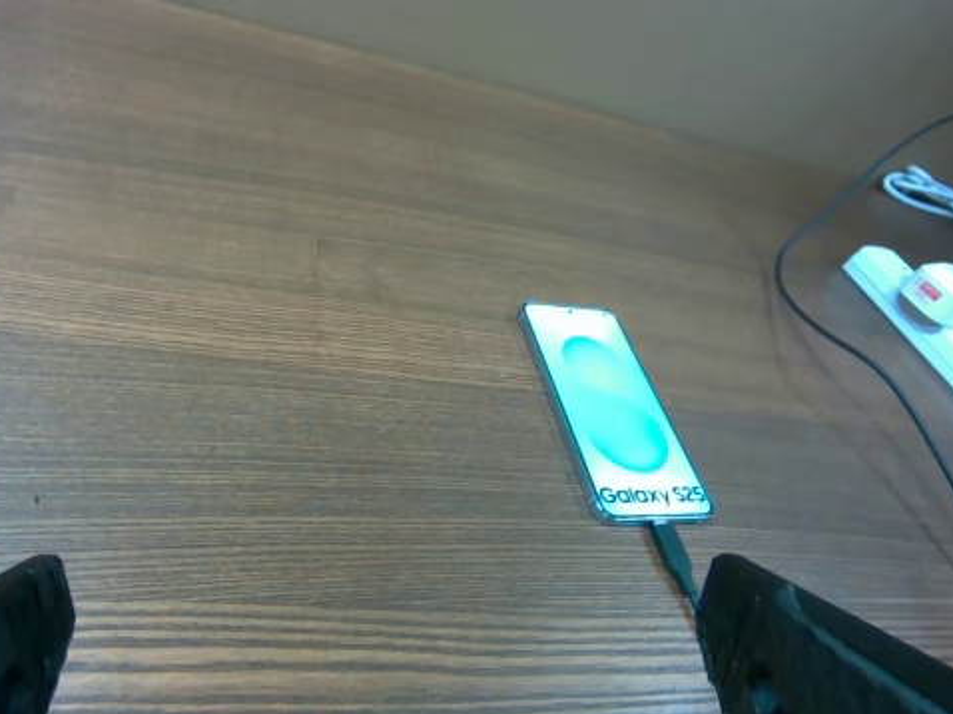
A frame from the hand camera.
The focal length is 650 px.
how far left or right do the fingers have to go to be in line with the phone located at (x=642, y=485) Right: 13 centimeters.
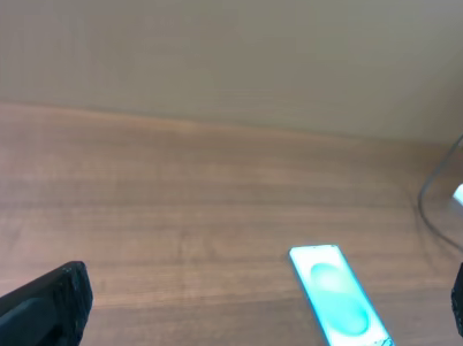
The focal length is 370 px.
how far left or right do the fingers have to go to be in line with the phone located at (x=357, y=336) Right: 8 centimeters.
